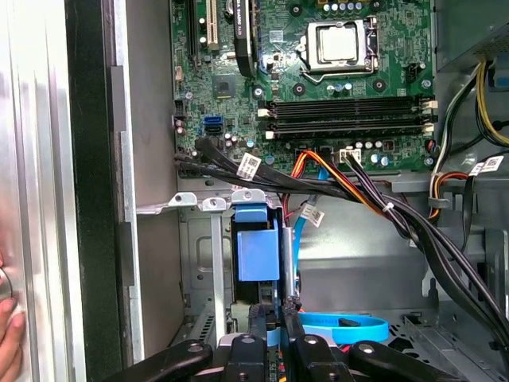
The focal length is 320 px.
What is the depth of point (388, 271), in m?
0.32
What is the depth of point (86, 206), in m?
0.15
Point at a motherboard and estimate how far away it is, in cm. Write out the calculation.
Location: (278, 79)
Edge pixels: (173, 86), (432, 86)
Apparent size = 432 − 173 = 259 px
Physical size ≈ 24.3 cm
Depth = focal length × physical size ÷ apparent size = 320 × 24.3 ÷ 259 = 30.0 cm
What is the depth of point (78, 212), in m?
0.15
